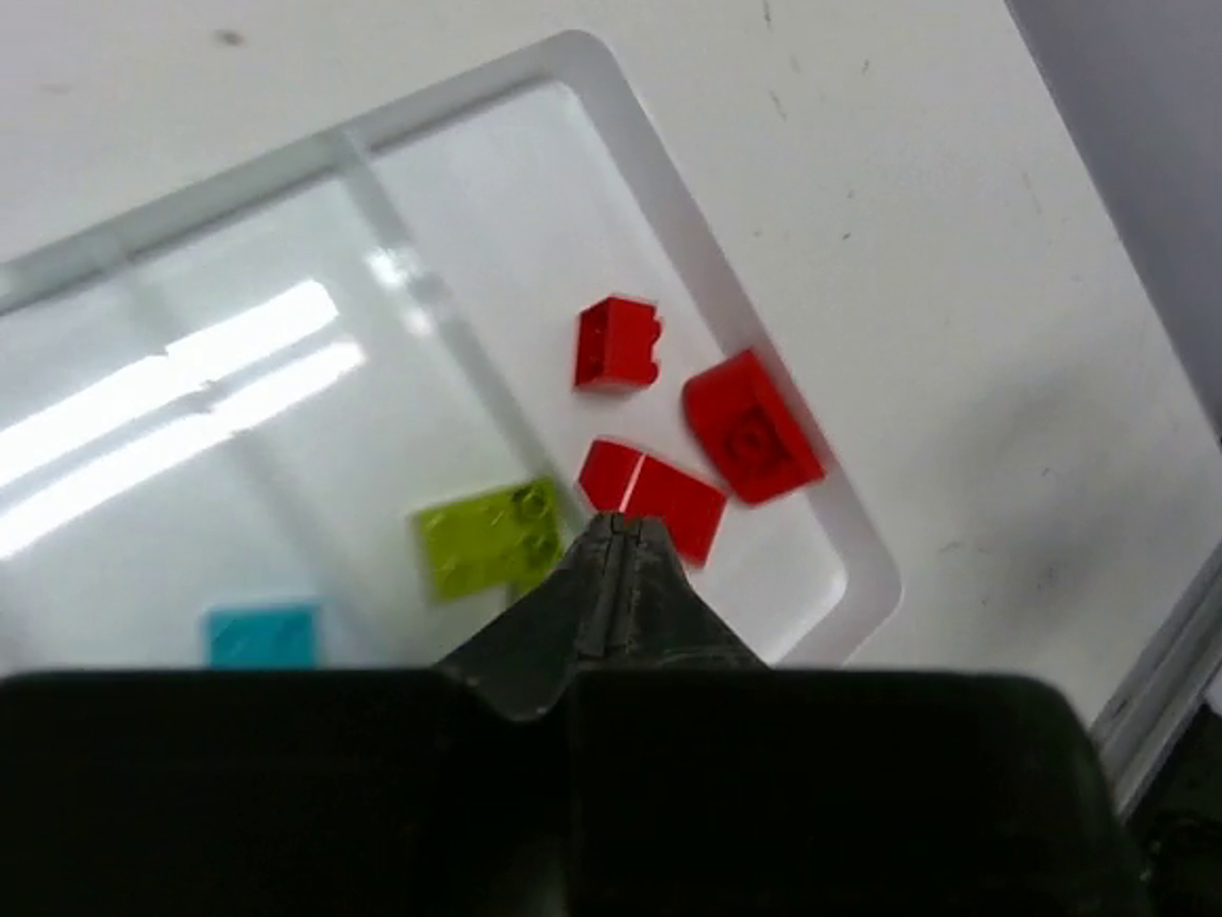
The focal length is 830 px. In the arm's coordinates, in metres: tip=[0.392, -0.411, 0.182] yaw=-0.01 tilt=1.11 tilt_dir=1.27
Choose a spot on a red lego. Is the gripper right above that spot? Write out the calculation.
Red lego: at (742, 422)
Where the gripper would land: (429, 548)
Gap right in the picture ≈ 0.122 m
Gap up in the picture ≈ 0.052 m
Picture right, in the arm's axes = (cos(yaw), sin(yaw)) = (cos(-0.01), sin(-0.01)) = (1.000, -0.010)
Picture up, in the arm's axes = (-sin(yaw), cos(yaw)) = (0.010, 1.000)
Move = gap right × picture right + gap up × picture up = 0.122 × (1.000, -0.010) + 0.052 × (0.010, 1.000) = (0.123, 0.051) m
Target = tip + move = (0.392, -0.411) + (0.123, 0.051) = (0.515, -0.360) m
Length of the move = √(0.123² + 0.051²) = 0.133 m
Lined up (within 0.02 m)? 0.133 ≥ 0.02, so no
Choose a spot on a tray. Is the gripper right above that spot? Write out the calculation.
Tray: at (310, 348)
Where the gripper would land: (429, 548)
Gap right in the picture ≈ -0.039 m
Gap up in the picture ≈ 0.067 m
Picture right, in the arm's axes = (cos(yaw), sin(yaw)) = (cos(-0.01), sin(-0.01)) = (1.000, -0.010)
Picture up, in the arm's axes = (-sin(yaw), cos(yaw)) = (0.010, 1.000)
Move = gap right × picture right + gap up × picture up = -0.039 × (1.000, -0.010) + 0.067 × (0.010, 1.000) = (-0.038, 0.067) m
Target = tip + move = (0.392, -0.411) + (-0.038, 0.067) = (0.354, -0.344) m
Length of the move = √((-0.038)² + 0.067²) = 0.077 m
Lined up (within 0.02 m)? 0.077 ≥ 0.02, so no
